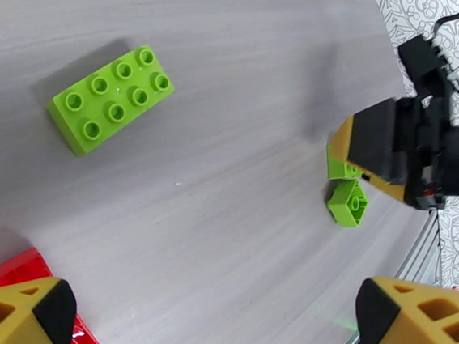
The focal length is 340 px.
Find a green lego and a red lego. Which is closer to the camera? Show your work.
Green lego: pixel (103, 102), depth ≈ 16.4 cm
Red lego: pixel (27, 266), depth ≈ 12.6 cm
Comparison: 12.6 < 16.4
Closer to the camera: red lego
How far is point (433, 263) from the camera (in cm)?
49.9
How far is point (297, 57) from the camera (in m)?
0.30
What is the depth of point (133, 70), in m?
0.17
